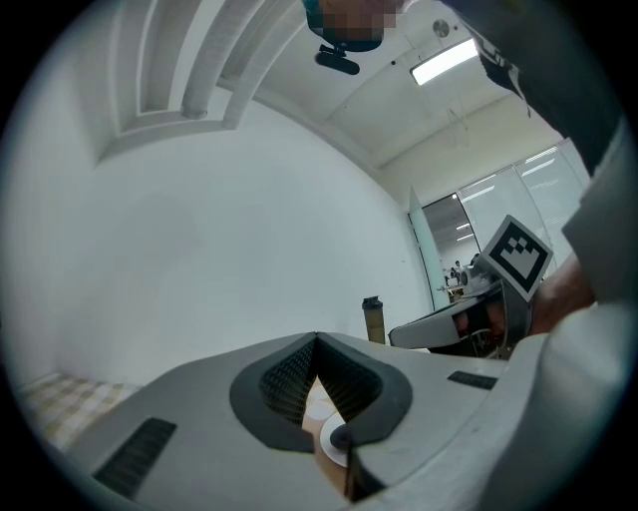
Q1. How far is point x=222, y=348 to point x=291, y=327 (centimeters)? Just the number.
A1. 24.8

Q2. How far is point x=418, y=369 to point x=282, y=361 (centimeters)? Just the number.
A2. 6.4

Q3. How far is point x=285, y=371 to point x=217, y=301 (centimeters)? Just the number.
A3. 46.8

Q4. From where the camera sits, does point x=217, y=301 lie nearer than point x=418, y=369? Reply YES or NO.
A4. NO

Q5. quick check: point x=282, y=361 or point x=222, y=348 closer to cam?
A5. point x=282, y=361

Q6. Guess how far point x=285, y=371 is from the lens. Give it in centimeters. Just the number.
A6. 6.6

Q7. Point x=367, y=378 — depth (centimeters)? Just the number.
A7. 5.6

Q8. Depth reading at point x=291, y=327 (centimeters)? Just the number.
A8. 52.6

